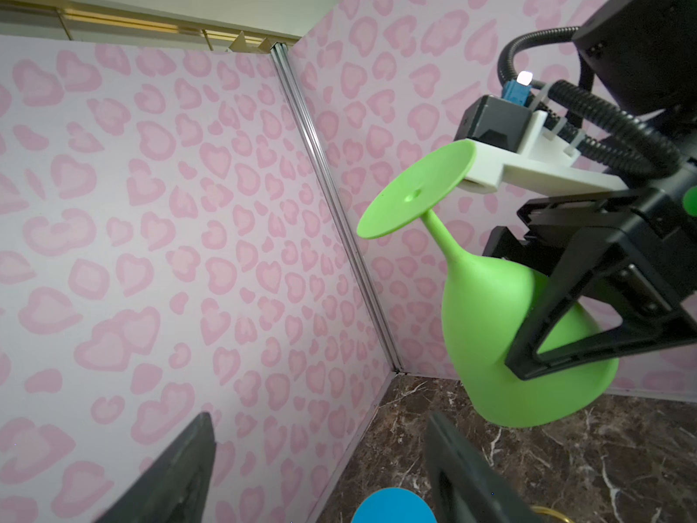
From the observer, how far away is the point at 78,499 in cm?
35.0

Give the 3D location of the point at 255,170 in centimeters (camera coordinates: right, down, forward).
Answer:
(-22.6, -20.4, 67.9)

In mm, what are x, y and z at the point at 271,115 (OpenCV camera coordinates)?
(-204, -355, 745)

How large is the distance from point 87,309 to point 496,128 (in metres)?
0.54

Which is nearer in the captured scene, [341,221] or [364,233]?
[364,233]

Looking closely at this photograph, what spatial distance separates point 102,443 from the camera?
38.0 cm

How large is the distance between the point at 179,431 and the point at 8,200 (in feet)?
1.32

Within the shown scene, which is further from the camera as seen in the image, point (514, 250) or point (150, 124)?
point (150, 124)

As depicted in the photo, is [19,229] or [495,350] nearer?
[495,350]

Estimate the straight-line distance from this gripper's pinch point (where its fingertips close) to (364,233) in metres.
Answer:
0.11

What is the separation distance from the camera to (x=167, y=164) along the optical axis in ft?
1.71

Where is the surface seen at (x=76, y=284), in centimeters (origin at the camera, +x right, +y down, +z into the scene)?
(-40.0, 3.2, 38.6)

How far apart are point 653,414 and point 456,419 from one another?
1.086 feet

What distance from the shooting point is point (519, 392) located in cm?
18.8

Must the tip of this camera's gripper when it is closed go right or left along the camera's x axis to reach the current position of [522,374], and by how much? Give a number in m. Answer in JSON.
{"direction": "right", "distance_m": 0.106}

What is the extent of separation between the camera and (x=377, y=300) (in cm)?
94.4

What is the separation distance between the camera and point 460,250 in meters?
0.19

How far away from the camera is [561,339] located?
0.17 m

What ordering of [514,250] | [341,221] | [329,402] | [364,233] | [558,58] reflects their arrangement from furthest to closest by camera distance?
[341,221] → [329,402] → [558,58] → [514,250] → [364,233]

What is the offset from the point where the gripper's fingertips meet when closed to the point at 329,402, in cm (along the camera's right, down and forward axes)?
(-4.1, 28.2, 64.7)

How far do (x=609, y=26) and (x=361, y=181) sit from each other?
0.66 metres

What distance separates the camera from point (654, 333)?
0.16m

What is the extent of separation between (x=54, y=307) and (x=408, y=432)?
2.396ft

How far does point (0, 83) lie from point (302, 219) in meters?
0.57

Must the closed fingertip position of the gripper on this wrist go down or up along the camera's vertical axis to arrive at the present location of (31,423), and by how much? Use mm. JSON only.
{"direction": "down", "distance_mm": 142}

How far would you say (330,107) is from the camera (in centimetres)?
78.4

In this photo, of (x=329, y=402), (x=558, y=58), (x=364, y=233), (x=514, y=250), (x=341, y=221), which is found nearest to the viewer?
(x=364, y=233)
